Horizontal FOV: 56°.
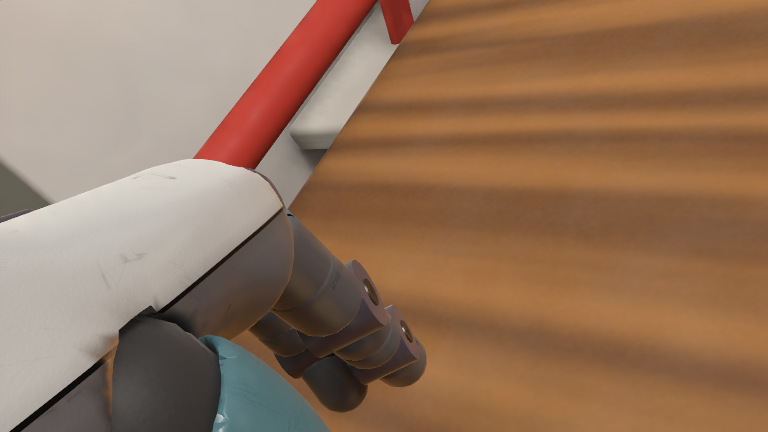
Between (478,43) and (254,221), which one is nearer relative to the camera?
(254,221)

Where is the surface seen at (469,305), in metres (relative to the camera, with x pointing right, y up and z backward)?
(0.040, -0.041, -0.337)

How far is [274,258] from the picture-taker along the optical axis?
140mm

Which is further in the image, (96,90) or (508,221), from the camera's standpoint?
(96,90)

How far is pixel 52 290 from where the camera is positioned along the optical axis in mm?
87

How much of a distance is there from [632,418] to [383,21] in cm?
57.9

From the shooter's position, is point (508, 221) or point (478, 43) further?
point (478, 43)

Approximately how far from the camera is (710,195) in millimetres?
306

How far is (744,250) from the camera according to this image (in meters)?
0.28

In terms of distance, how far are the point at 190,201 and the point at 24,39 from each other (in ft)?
1.58

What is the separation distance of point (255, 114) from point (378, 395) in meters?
0.22

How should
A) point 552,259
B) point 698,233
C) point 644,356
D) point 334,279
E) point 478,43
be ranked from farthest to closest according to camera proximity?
1. point 478,43
2. point 552,259
3. point 698,233
4. point 644,356
5. point 334,279

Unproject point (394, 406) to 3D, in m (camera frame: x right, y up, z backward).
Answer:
(0.005, -0.084, -0.321)

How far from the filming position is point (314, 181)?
0.48m

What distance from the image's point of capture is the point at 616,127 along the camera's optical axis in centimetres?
36.4

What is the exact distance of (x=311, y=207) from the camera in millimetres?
463

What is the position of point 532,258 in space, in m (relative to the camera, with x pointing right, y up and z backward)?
(0.068, -0.020, -0.336)

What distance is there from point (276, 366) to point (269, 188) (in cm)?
23.9

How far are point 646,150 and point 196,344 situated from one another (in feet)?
0.95

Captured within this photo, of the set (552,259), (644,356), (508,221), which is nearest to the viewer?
(644,356)

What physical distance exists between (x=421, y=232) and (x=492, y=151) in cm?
6.2

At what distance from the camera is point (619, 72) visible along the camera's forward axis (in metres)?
0.39

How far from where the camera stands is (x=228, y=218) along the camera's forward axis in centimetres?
13.0
